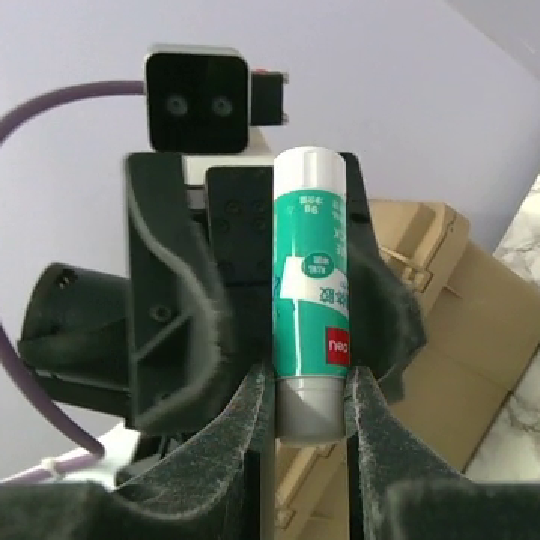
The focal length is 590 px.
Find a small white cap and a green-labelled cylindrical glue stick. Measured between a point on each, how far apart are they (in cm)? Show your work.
Small white cap: pixel (315, 169), depth ≈ 15.0 cm
Green-labelled cylindrical glue stick: pixel (312, 289), depth ≈ 14.0 cm
Offset in the image plane ≈ 3.1 cm
Depth offset = 15.0 − 14.0 = 1.0 cm
Total distance = √(offset in the image plane² + depth offset²) = √(3.1² + 1.0²) = 3.3 cm
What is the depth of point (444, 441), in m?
0.62
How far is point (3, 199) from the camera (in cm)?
68.8
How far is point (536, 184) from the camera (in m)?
0.81
